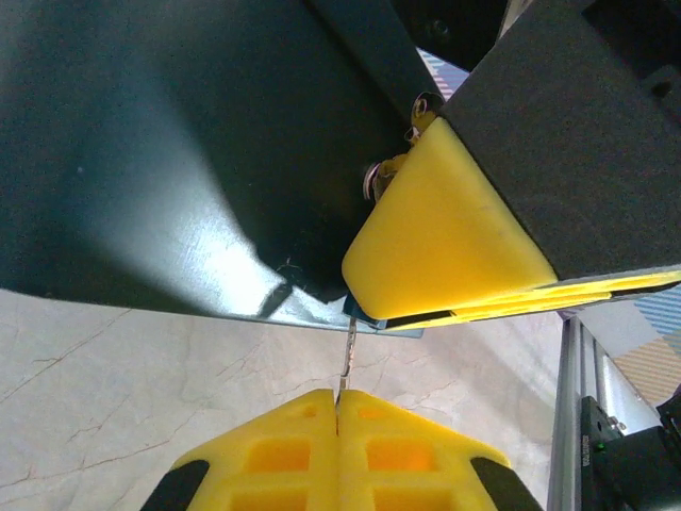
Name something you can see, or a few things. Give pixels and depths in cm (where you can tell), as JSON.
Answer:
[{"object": "padlock", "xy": [381, 178]}, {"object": "key", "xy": [349, 347]}, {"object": "tin box", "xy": [159, 138], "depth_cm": 5.7}]

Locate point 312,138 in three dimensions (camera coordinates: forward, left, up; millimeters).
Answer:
(78, 4, 22)

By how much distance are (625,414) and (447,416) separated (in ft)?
1.317

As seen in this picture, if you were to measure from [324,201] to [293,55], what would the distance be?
0.094 ft

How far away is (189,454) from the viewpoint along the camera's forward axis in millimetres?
67

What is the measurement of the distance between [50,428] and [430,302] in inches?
5.47

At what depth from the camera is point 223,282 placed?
73mm

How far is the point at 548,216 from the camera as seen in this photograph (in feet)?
0.225

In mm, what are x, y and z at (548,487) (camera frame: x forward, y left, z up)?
(322, -167, -179)

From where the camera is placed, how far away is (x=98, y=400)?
0.154 metres

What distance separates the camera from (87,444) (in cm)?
14.4

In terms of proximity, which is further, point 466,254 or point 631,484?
point 631,484

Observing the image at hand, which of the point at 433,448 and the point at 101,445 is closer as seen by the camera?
the point at 433,448

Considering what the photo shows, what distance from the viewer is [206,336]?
0.201 m

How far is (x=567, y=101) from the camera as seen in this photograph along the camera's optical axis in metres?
0.067

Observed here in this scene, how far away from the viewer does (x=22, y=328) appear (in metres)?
0.152

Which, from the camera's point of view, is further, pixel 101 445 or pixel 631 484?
pixel 631 484
